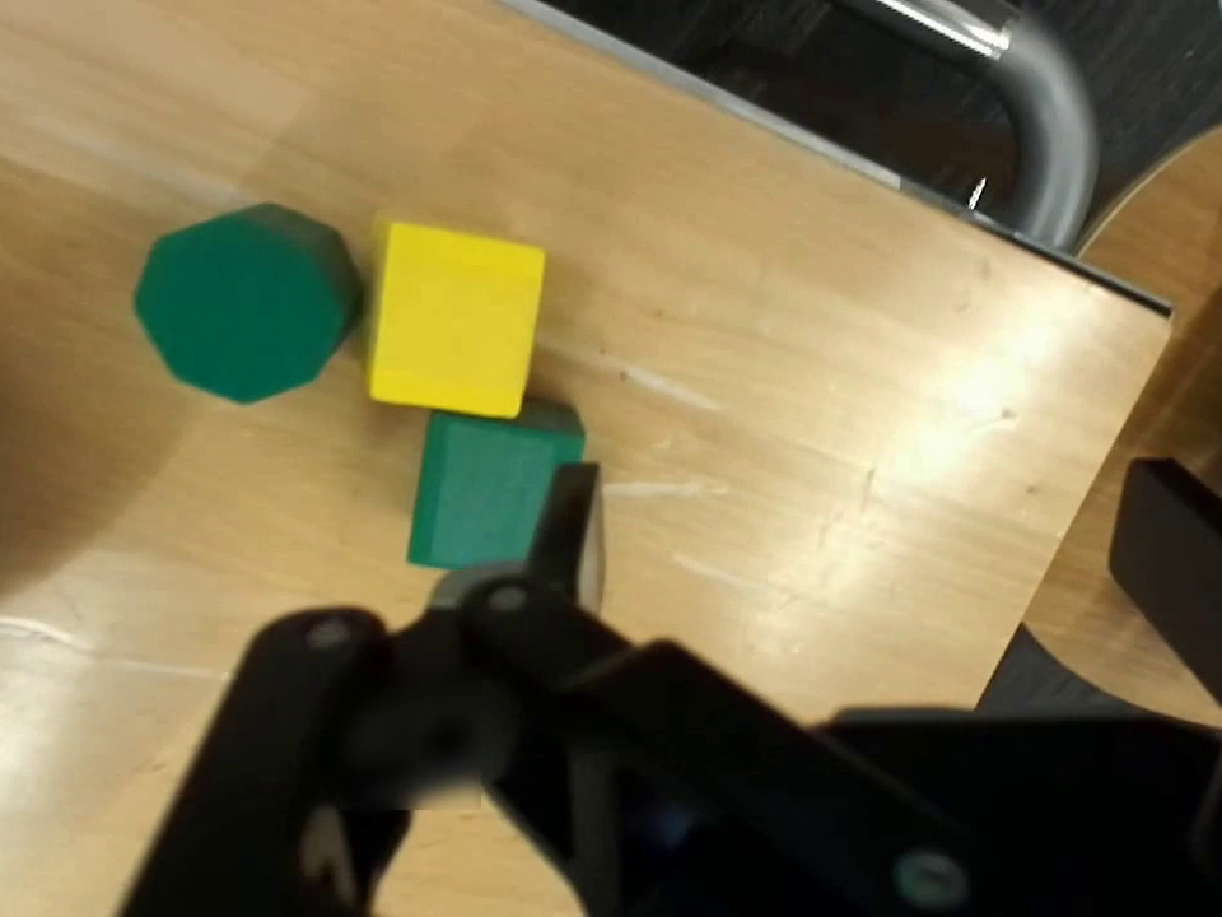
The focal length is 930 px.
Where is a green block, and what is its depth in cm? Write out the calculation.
Pixel: (494, 460)
Edge pixels: (484, 563), (508, 420)
Size in the image = √((508 - 484)² + (563 - 420)²) = 145 px
True size ≈ 3.7 cm
Distance from the camera = focal length · true size / size in the image = 930 · 3.7 / 145 = 23.7 cm
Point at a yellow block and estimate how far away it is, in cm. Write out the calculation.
Pixel: (460, 282)
Edge pixels: (439, 410), (464, 234)
Size in the image = √((464 - 439)² + (410 - 234)²) = 178 px
True size ≈ 4.0 cm
Distance from the camera = focal length · true size / size in the image = 930 · 4.0 / 178 = 20.9 cm
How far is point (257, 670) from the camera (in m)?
0.10
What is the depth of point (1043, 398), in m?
0.28
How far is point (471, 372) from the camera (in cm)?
21.2
